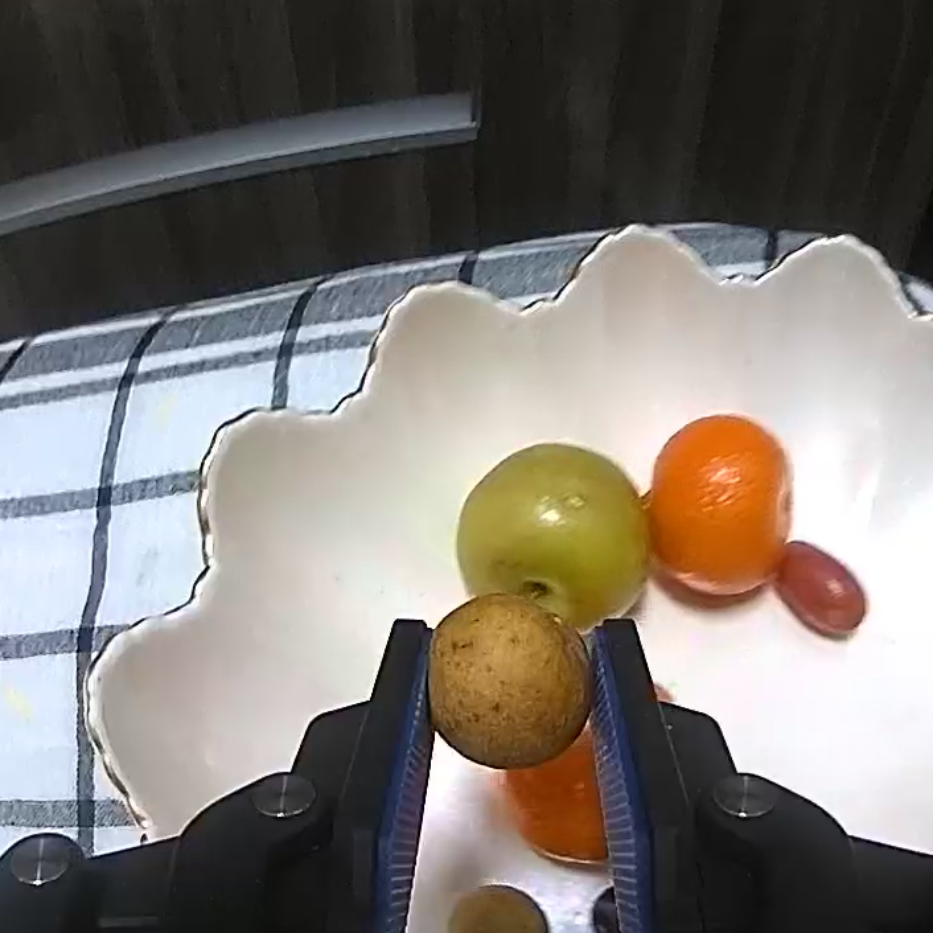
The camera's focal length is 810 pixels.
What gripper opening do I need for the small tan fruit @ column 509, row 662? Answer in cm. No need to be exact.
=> roughly 2 centimetres
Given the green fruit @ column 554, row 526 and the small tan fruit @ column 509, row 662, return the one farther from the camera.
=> the green fruit
